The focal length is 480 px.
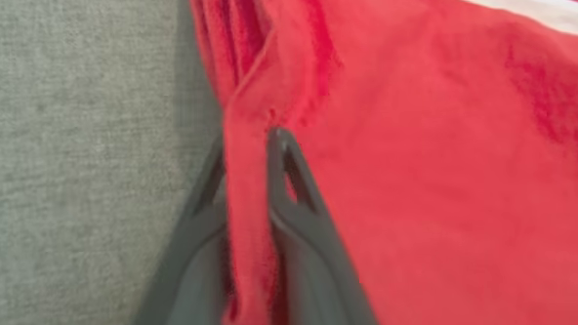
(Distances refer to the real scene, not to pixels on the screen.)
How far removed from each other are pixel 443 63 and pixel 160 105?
0.282 feet

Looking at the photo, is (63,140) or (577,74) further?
(577,74)

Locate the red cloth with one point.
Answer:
(488, 175)

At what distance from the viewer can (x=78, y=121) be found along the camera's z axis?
115 millimetres

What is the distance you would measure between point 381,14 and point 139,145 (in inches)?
3.17

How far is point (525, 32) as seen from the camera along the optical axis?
16.2 cm

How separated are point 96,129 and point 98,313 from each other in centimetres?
4.4

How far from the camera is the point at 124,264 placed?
0.347 ft

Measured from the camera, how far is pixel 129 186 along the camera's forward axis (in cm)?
11.3

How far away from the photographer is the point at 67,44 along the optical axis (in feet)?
0.405

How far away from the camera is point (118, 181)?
4.45 inches

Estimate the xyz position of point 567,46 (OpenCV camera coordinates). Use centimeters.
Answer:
(9.3, -3.9, 16.7)

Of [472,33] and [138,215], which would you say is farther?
[472,33]

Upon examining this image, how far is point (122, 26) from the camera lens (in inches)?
5.22

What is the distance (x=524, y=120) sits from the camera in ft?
0.500

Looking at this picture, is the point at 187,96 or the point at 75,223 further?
the point at 187,96

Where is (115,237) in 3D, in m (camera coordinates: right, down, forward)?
(-0.040, 0.017, 0.108)
